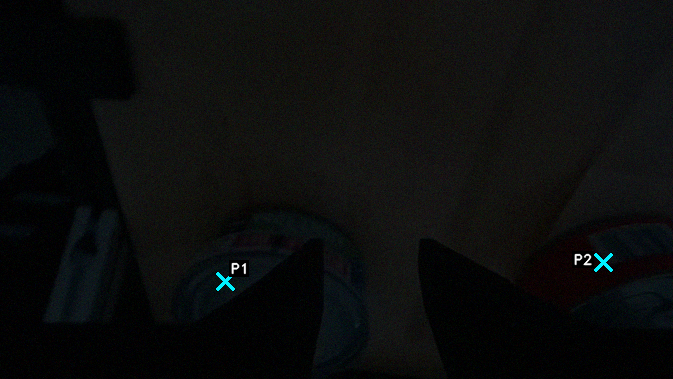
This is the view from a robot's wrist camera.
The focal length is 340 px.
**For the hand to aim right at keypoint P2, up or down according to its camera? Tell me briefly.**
The gripper should go down.

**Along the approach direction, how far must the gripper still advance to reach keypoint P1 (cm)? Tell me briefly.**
About 1.9 cm.

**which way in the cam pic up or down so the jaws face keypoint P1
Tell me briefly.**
Nudge it down.

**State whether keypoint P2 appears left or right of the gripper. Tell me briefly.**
Going by the photo, right.

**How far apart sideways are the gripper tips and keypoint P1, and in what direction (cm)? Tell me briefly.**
About 5.6 cm left, I think.

